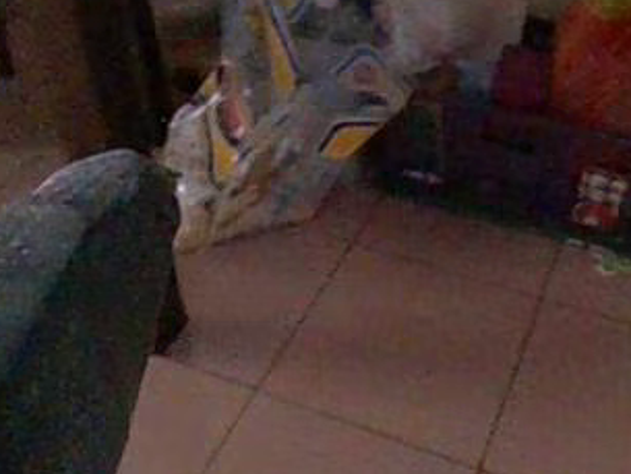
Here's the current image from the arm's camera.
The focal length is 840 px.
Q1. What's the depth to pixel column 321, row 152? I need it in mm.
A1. 1083

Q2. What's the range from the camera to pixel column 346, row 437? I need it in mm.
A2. 969

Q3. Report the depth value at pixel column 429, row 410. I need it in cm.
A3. 98.5

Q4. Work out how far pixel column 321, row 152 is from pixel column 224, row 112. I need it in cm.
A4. 18.9

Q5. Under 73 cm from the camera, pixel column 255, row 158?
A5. No

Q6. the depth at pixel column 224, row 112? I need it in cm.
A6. 119.6

